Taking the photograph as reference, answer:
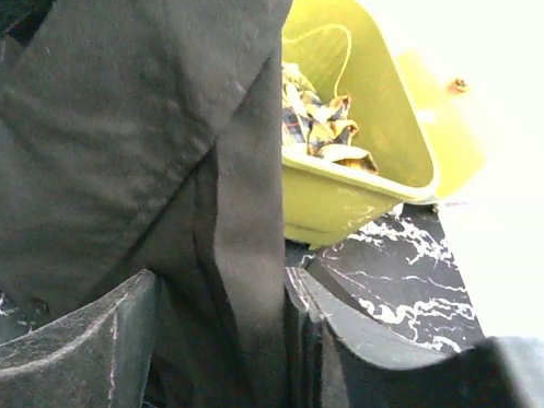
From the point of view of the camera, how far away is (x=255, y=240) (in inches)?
4.90

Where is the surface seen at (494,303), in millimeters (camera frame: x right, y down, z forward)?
(348, 157, 689)

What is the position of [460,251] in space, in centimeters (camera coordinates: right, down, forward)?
(32.0, 8.1, 75.0)

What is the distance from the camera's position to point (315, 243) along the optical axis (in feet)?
1.77

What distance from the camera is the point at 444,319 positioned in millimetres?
633

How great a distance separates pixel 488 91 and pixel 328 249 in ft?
0.93

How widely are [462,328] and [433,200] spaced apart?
0.645 ft

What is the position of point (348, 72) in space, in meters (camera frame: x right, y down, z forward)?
(0.117, -0.201, 0.681)

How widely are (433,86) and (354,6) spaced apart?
171 mm

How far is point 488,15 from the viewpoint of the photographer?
721 millimetres

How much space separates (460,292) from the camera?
691 millimetres

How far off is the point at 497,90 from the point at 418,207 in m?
0.25

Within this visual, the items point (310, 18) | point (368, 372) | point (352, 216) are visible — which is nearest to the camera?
point (368, 372)

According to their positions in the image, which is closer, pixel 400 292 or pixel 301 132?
pixel 301 132

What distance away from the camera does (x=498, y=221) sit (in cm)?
71.9

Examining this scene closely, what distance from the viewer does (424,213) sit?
0.76m

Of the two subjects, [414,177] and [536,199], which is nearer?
[414,177]

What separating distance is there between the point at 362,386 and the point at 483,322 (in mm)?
709

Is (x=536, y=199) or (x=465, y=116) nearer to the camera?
(x=465, y=116)

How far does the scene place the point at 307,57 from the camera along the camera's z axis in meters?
0.72

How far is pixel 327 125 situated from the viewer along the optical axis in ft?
2.13

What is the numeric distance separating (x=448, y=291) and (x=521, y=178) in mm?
203

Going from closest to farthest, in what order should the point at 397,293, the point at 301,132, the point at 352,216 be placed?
the point at 352,216
the point at 301,132
the point at 397,293
